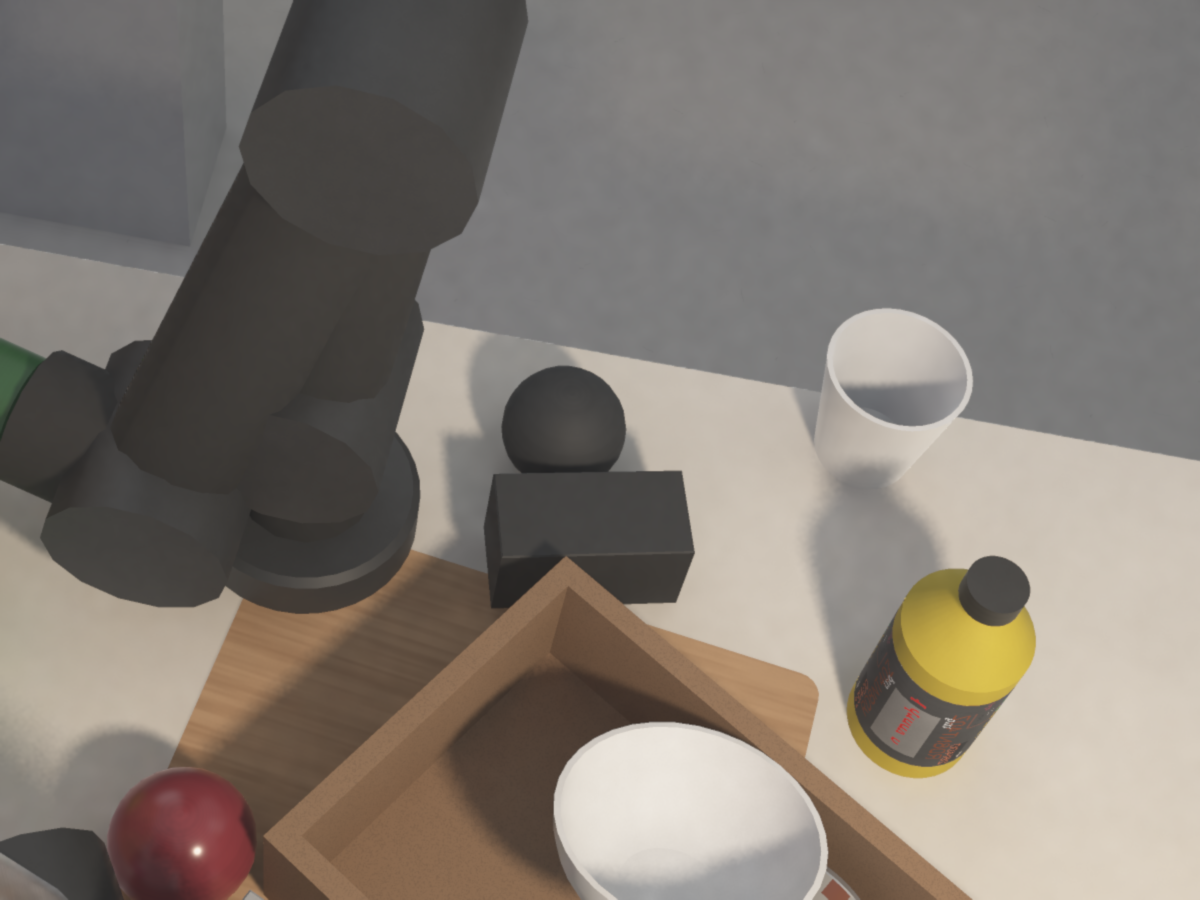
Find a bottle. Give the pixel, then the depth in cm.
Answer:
(943, 667), 88.2 cm

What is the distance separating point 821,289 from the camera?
237.0cm

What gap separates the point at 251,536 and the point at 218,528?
0.07 metres

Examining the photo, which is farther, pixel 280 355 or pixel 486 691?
pixel 486 691

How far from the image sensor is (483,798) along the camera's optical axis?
0.93m

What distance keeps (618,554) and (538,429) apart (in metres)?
0.08

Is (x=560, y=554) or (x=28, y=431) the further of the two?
(x=560, y=554)

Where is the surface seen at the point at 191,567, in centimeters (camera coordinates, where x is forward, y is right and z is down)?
(88.2, -19.0, 5.5)

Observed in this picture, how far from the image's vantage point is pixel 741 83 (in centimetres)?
254.3

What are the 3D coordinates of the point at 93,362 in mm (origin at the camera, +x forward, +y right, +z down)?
(1032, -276, -48)

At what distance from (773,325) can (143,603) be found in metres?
1.49

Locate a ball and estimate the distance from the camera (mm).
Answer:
(563, 423), 980 mm

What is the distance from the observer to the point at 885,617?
3.340 feet

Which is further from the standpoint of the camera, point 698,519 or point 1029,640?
point 698,519

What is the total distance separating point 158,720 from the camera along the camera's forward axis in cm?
92.6

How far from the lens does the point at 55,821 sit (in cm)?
89.2

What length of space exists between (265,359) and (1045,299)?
1.77 meters

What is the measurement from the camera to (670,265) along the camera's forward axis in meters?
2.35

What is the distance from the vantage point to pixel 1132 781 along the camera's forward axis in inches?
38.83
